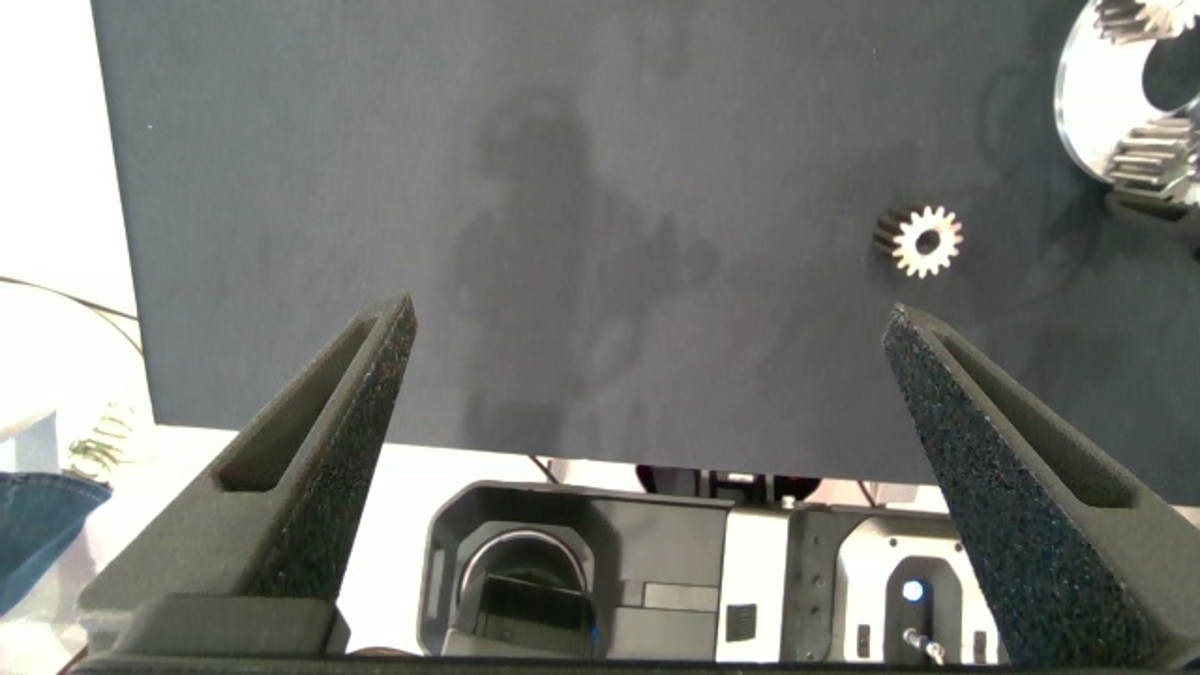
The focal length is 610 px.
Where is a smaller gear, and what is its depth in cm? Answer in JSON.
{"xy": [919, 233], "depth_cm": 35.2}
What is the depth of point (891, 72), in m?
0.34
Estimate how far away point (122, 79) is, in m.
0.32
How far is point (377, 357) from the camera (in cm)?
10.5
